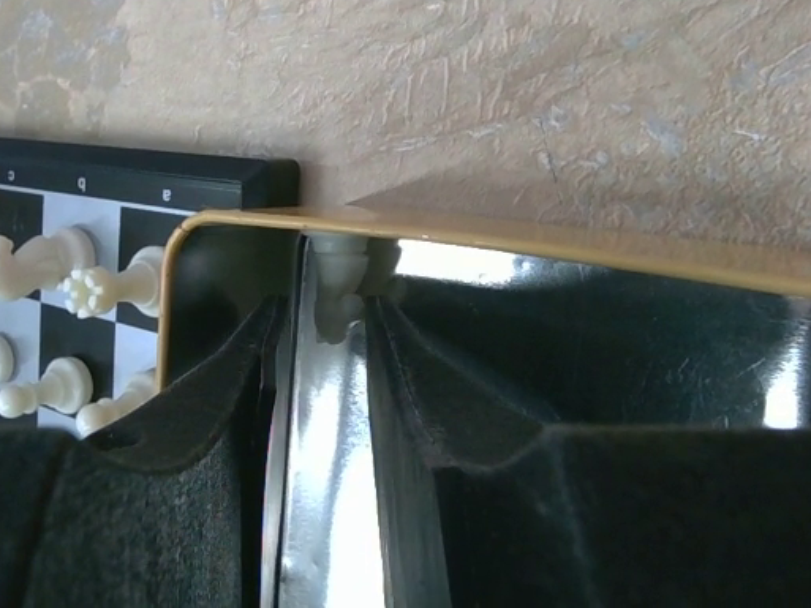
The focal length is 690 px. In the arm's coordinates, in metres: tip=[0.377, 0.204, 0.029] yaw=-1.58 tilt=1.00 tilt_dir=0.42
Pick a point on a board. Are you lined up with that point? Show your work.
Board: at (33, 188)
Going straight down, the gripper lands at: (326, 310)
Gap right in the image ~ -0.099 m
Gap up in the image ~ 0.028 m
Image right, in the arm's axes = (cos(yaw), sin(yaw)) = (cos(-1.58), sin(-1.58)) = (-0.009, -1.000)
Image up, in the arm's axes = (-sin(yaw), cos(yaw)) = (1.000, -0.009)
Move = gap right * image right + gap up * image up = -0.099 * (-0.009, -1.000) + 0.028 * (1.000, -0.009) = (0.029, 0.099) m
Target = tip + move = (0.377, 0.204) + (0.029, 0.099) = (0.406, 0.303) m
Length of the move = sqrt(0.029**2 + 0.099**2) = 0.103 m
Lined up (within 0.02 m)? 0.103 >= 0.02, so no
